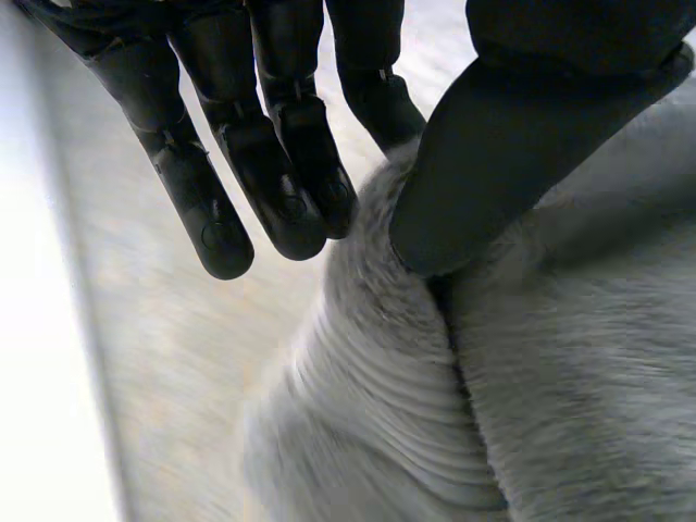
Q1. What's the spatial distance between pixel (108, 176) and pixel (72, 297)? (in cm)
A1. 27.3 centimetres.

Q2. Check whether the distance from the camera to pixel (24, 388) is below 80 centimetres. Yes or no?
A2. Yes.

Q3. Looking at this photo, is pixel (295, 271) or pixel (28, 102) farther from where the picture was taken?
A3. Pixel (28, 102).

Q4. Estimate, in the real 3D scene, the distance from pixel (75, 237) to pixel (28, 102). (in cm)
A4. 29.4 centimetres.

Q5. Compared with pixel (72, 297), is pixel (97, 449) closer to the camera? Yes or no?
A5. Yes.

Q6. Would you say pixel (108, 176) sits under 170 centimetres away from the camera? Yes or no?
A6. Yes.

